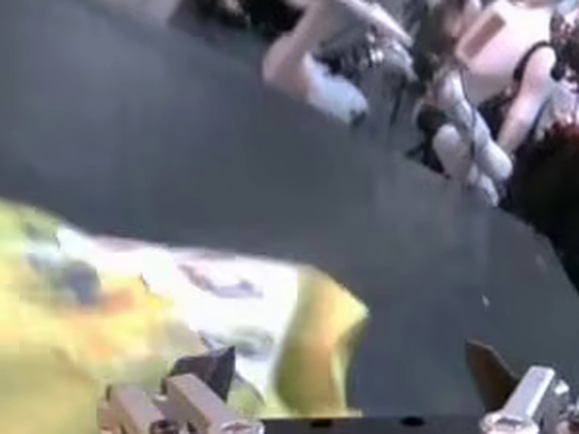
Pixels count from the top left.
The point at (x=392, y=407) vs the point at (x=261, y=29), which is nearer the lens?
The point at (x=392, y=407) is in front.

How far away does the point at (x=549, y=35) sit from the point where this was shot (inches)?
Looks like 77.8 inches.

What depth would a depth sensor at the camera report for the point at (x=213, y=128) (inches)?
About 19.5 inches.

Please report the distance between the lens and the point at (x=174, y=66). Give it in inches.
About 21.0 inches from the camera.

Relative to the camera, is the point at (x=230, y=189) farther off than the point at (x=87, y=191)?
Yes.

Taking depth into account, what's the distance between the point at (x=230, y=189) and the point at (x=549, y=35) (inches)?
Roughly 73.1 inches in a straight line.

